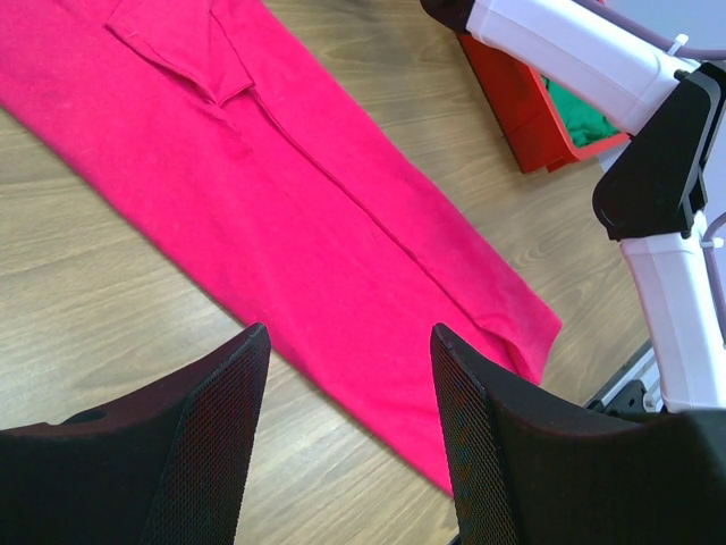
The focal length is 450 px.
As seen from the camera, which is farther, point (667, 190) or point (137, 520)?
point (667, 190)

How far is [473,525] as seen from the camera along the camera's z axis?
0.090 m

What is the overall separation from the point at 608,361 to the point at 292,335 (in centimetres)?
44.7

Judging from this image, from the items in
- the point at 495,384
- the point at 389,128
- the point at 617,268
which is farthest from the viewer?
the point at 617,268

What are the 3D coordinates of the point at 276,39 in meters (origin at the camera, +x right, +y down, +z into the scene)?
(-0.084, -0.223, 0.411)

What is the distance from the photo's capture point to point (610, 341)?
59.1 centimetres

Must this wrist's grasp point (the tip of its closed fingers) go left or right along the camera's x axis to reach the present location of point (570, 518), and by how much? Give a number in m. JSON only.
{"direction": "right", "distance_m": 0.031}

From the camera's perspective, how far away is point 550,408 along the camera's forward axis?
3.06 inches

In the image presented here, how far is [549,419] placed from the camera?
7.1 centimetres

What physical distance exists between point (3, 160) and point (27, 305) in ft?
0.315

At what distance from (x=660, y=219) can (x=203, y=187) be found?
35.7cm

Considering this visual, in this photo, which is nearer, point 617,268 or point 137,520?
point 137,520

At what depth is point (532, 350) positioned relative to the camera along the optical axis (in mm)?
484

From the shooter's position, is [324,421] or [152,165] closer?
[152,165]

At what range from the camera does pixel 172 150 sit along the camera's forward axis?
33.4cm

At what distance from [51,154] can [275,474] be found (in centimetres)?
26.9

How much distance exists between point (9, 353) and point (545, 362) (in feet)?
1.574

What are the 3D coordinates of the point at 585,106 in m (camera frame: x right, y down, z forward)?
(0.300, -0.234, 0.601)

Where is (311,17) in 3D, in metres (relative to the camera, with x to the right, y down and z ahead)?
(-0.056, -0.267, 0.453)

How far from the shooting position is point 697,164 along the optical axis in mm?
321

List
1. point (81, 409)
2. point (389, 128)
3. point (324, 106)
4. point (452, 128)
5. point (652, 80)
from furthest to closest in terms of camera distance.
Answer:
point (452, 128) → point (389, 128) → point (324, 106) → point (652, 80) → point (81, 409)

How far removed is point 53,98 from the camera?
299 mm

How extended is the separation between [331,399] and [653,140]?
1.031ft

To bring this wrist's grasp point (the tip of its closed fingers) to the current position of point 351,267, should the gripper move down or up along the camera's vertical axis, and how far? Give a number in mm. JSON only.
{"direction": "up", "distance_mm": 28}

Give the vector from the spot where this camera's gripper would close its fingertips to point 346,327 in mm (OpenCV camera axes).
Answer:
(-10, 23, 228)

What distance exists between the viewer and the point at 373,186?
43.3cm

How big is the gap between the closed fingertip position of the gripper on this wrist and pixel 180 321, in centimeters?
20.6
